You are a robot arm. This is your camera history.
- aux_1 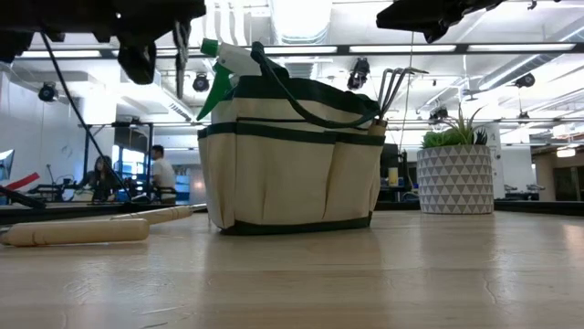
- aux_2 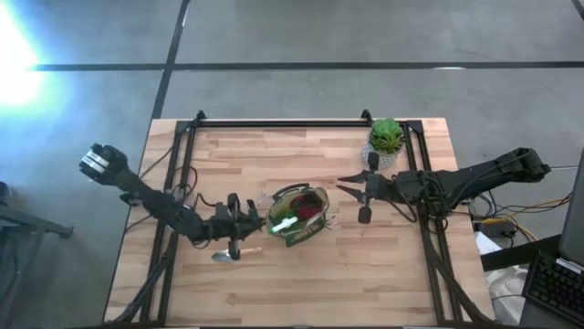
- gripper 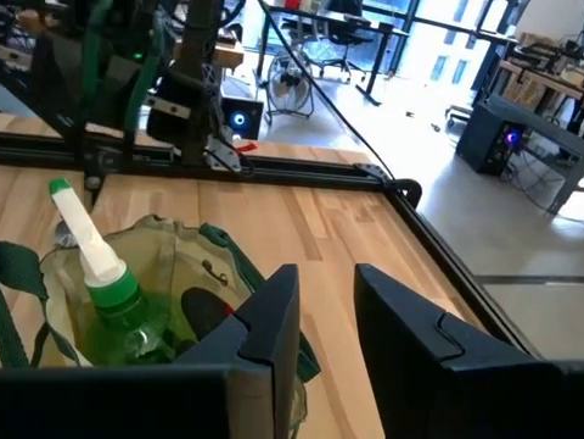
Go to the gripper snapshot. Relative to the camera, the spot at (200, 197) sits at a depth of 61.8 cm.
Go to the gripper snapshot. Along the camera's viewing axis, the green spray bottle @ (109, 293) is 25.3 cm out.
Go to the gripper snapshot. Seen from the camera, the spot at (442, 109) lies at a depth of 426.5 cm.
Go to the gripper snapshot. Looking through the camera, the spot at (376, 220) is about 66.8 cm away.
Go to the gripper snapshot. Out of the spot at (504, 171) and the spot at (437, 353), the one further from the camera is the spot at (504, 171).
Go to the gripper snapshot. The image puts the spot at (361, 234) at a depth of 62.3 cm.
